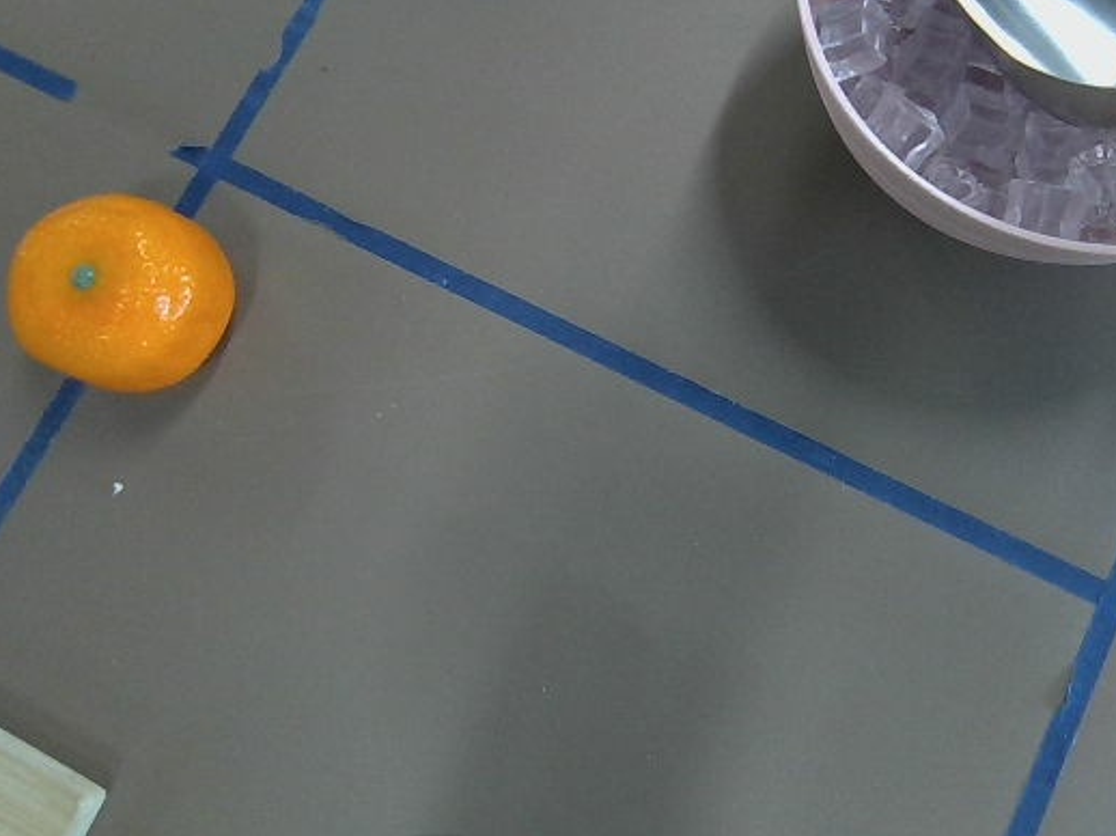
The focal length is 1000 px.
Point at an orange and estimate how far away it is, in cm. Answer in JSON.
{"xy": [119, 291], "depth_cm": 35.4}
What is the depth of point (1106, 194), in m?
0.349
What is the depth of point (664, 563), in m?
0.380
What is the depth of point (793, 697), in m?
0.370
